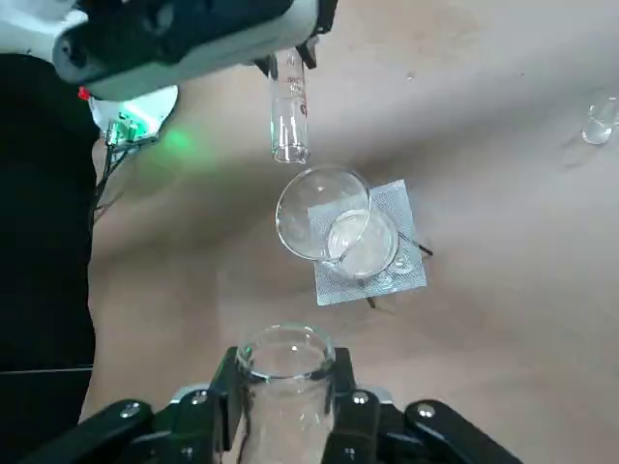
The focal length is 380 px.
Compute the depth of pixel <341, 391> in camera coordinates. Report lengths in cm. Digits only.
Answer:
11.3
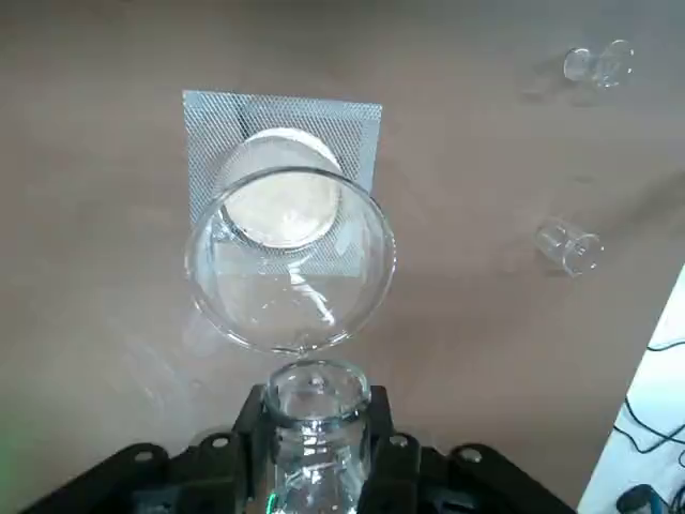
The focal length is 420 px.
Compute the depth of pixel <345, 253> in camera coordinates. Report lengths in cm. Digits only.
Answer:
31.4
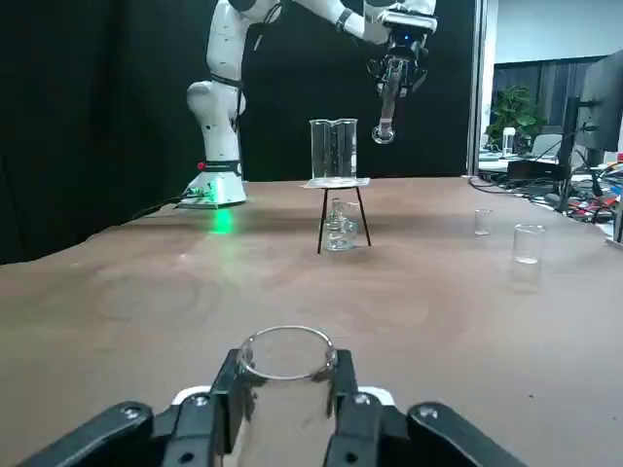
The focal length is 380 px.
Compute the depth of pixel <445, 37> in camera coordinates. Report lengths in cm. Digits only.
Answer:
165.2
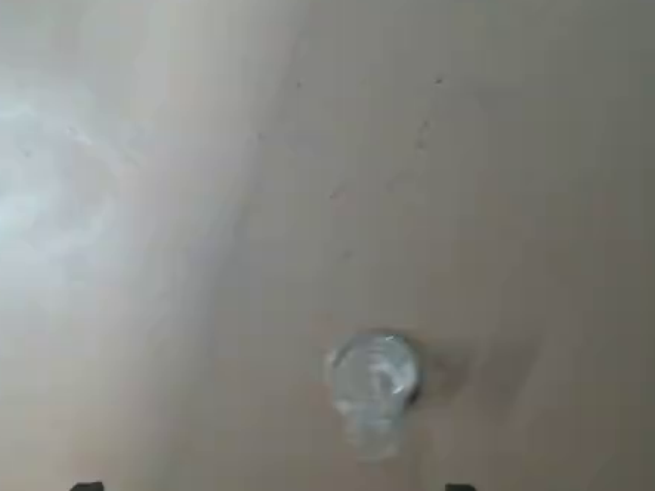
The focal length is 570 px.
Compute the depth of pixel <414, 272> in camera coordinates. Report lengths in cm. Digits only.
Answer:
53.9
